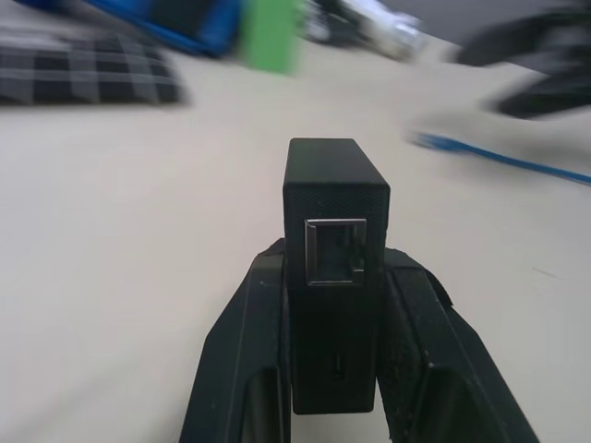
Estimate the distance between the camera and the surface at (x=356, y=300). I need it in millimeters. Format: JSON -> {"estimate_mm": 73}
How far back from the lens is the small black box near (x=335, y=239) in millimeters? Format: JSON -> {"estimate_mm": 70}
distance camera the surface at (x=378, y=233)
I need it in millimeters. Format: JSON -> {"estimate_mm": 70}
